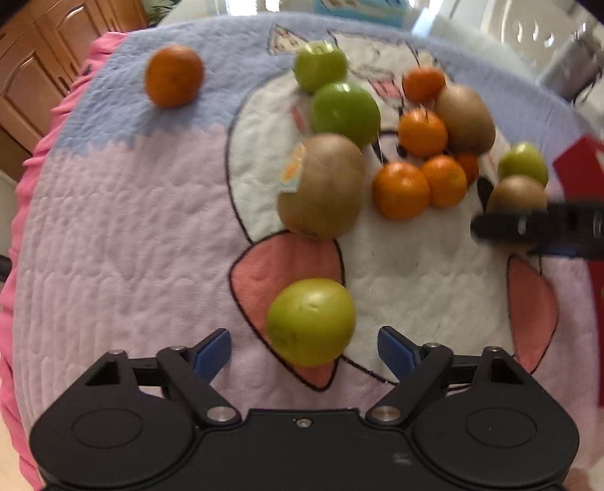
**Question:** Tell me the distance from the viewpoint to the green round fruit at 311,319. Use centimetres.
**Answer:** Its depth is about 12.7 centimetres.

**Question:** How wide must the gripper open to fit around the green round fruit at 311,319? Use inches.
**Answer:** Maybe 1.7 inches.

